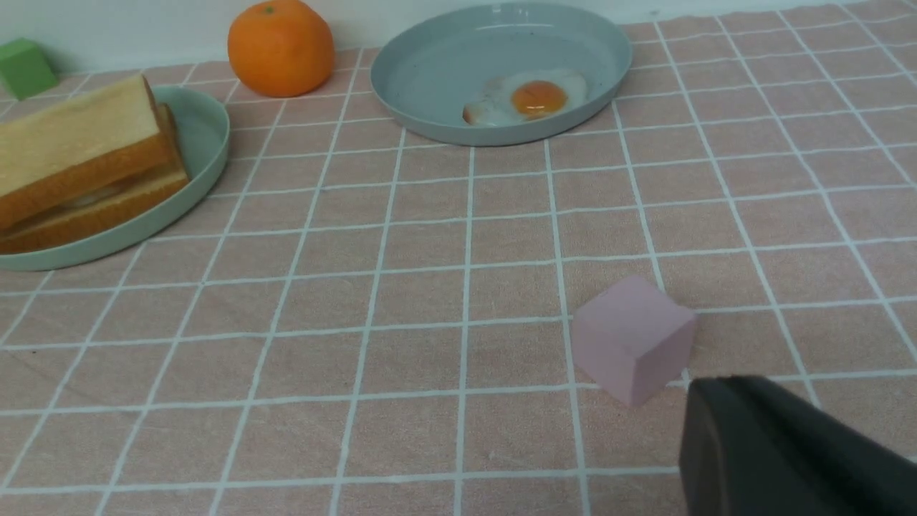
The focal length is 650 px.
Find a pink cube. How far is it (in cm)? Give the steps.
Location: (635, 337)
Opposite edges: (592, 298), (676, 377)
Size in pixels = √((676 − 592)² + (377 − 298)²) = 115 px
Real size ≈ 4.9 cm
Distance = focal length × real size ÷ size in pixels = 650 × 4.9 ÷ 115 = 27.7 cm
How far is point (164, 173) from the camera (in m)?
0.392
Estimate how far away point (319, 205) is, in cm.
39.6
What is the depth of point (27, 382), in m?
0.317
